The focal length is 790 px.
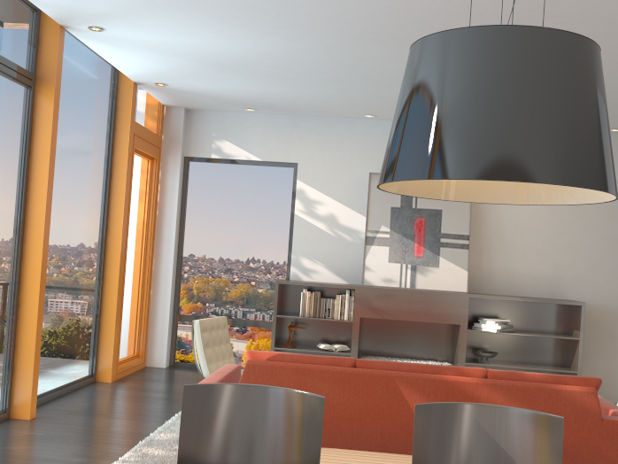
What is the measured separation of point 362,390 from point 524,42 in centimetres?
314

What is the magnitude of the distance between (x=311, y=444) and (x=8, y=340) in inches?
168

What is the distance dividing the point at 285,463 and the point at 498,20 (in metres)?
3.85

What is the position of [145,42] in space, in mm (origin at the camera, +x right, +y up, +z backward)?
(-1381, 1597, -6650)

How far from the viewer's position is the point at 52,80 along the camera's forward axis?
626 centimetres

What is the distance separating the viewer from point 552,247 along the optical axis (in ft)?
30.3

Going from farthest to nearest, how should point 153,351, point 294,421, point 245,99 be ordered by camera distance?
point 153,351 → point 245,99 → point 294,421

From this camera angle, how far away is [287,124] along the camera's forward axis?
31.3 ft

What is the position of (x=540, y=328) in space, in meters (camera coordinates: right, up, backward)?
(2.67, -1.12, -9.05)

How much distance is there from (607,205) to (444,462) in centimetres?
735

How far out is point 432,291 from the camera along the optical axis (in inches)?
340

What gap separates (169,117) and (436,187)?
7732 mm

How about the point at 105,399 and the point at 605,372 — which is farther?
the point at 605,372

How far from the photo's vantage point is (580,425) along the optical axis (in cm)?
445

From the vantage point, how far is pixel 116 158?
323 inches

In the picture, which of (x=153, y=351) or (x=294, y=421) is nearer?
(x=294, y=421)

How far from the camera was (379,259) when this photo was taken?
9.07 meters

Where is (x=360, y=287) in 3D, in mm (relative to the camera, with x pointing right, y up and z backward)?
(574, -614, -8702)

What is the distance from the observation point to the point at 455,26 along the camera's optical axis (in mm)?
5625

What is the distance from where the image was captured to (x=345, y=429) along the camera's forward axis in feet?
15.0

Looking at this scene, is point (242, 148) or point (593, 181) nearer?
point (593, 181)

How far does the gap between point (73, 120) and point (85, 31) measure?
40.8 inches

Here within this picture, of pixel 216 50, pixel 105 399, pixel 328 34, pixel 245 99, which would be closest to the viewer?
pixel 328 34
